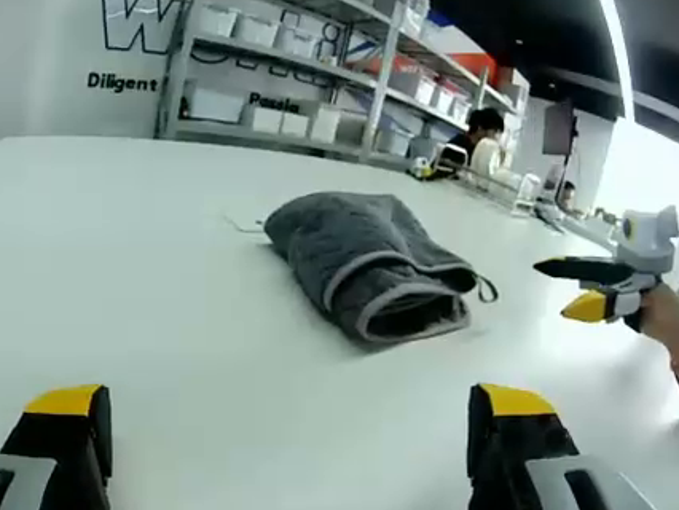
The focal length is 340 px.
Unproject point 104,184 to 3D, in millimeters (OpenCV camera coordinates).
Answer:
(-327, -100, 385)

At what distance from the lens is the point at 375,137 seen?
3036 millimetres

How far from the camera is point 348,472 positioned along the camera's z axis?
0.14 m

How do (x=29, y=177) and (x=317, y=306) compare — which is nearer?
(x=317, y=306)

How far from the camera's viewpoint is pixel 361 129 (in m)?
2.86

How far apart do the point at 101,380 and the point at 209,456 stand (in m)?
0.07

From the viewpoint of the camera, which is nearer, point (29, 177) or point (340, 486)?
point (340, 486)

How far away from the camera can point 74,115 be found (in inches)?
63.95

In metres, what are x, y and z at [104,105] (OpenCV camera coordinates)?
(-1.593, -1.042, 1.755)

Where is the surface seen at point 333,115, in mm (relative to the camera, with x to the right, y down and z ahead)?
(-21, -1129, 2591)

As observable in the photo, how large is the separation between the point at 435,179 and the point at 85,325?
1.42 m

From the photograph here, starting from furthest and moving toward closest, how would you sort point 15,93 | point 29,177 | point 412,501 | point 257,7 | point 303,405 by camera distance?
point 257,7 > point 15,93 > point 29,177 > point 303,405 > point 412,501

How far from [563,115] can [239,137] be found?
2.42 m

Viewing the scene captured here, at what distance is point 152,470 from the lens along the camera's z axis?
10.4 cm

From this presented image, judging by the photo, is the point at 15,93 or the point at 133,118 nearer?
the point at 15,93

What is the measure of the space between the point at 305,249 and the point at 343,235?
0.04 m

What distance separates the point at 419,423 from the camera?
17.9 centimetres

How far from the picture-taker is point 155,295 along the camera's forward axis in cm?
21.4

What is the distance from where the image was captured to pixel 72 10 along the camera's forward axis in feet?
4.06

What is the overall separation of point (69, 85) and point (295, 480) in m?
2.54

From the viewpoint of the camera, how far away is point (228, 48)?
1.99 meters

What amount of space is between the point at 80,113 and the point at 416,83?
2.81 metres

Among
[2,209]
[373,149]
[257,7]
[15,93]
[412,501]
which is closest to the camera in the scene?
[412,501]
